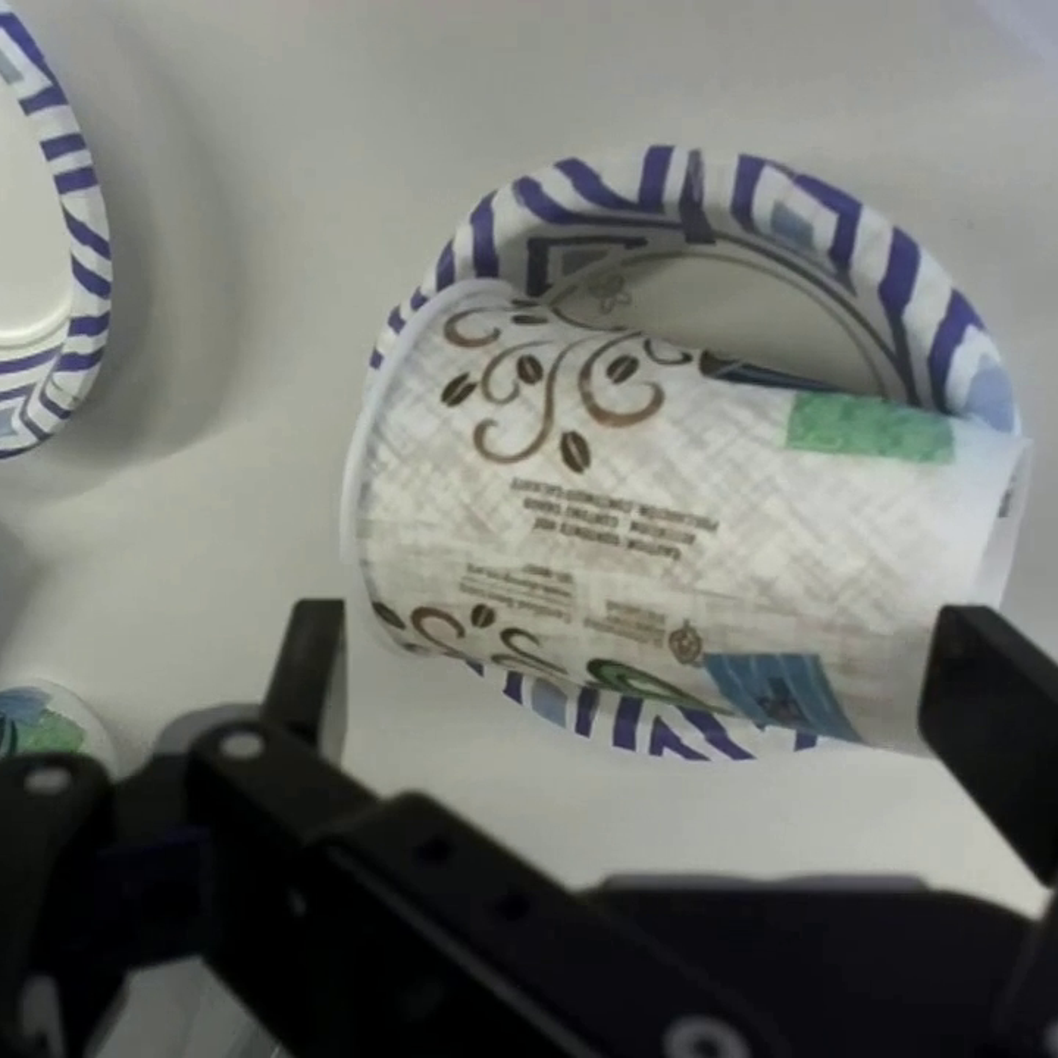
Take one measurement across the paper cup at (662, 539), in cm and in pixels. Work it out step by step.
Real span ≈ 6.7 cm
Edges: (618, 693), (717, 354)
Span in the image = √((717 − 618)² + (693 − 354)²) = 353 px
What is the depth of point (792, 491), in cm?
17.7
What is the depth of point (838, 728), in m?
0.187
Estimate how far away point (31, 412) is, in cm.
31.2
